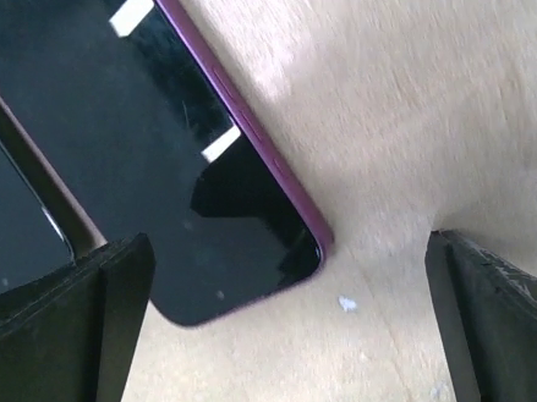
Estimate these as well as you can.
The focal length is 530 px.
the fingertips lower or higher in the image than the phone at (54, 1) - Lower.
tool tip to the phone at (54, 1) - 9.9 centimeters.
